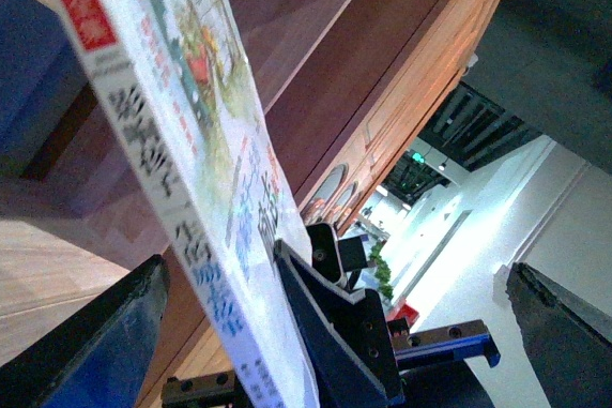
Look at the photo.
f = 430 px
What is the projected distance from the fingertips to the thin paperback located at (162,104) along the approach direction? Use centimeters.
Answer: 0.9 centimeters.
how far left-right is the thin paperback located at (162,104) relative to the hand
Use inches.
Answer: Left: 1.5 inches.
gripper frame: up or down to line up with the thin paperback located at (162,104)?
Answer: Up.
